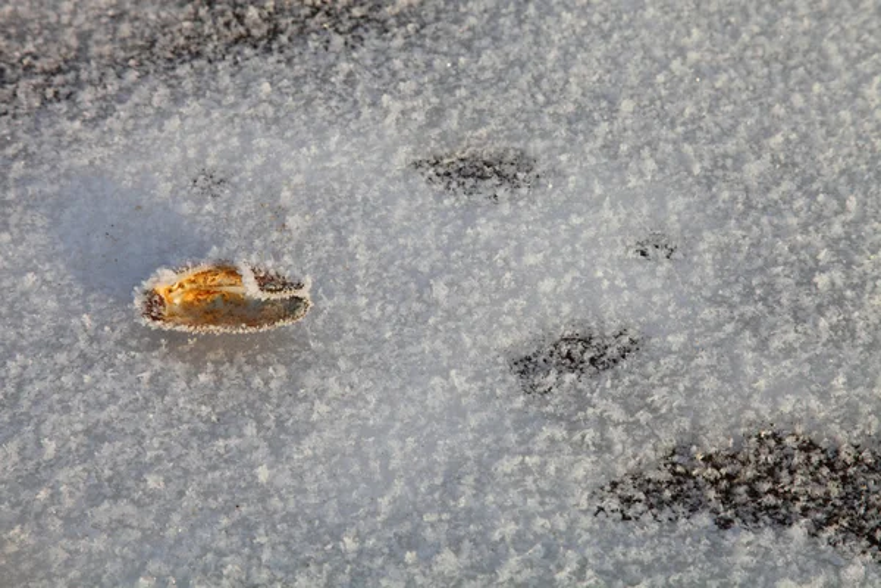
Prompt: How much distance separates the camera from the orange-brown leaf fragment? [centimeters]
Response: Around 35.7 cm.

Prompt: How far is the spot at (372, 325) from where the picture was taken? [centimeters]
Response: Around 36.0 cm.

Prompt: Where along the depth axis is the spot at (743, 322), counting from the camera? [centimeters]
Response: Around 35.9 cm.

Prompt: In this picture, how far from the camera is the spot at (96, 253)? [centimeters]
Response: Around 36.3 cm.

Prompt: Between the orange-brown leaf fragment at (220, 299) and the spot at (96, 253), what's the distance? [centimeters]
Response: Around 3.9 cm.

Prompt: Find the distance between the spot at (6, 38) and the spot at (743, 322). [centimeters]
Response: Around 23.2 cm.

